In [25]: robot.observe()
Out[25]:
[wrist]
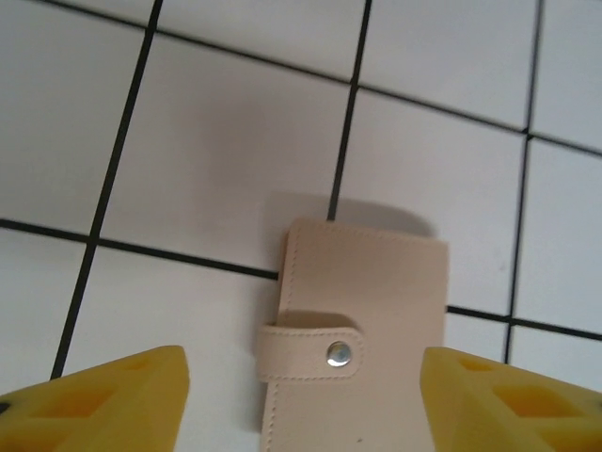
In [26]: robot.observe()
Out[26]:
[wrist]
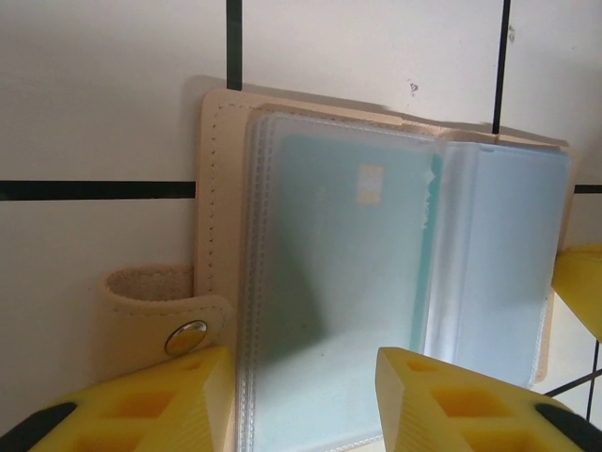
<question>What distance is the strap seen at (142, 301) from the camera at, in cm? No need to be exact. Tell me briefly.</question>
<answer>The depth of the strap seen at (142, 301) is 8 cm.</answer>
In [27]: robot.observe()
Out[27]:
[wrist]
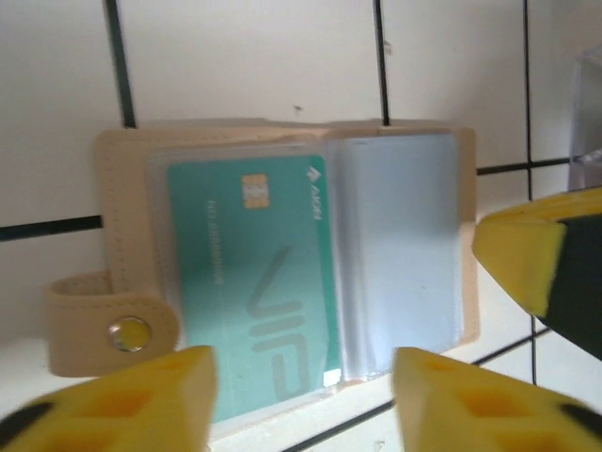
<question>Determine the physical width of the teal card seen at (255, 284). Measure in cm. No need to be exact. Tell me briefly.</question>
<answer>In reality, the teal card seen at (255, 284) is 6 cm wide.</answer>
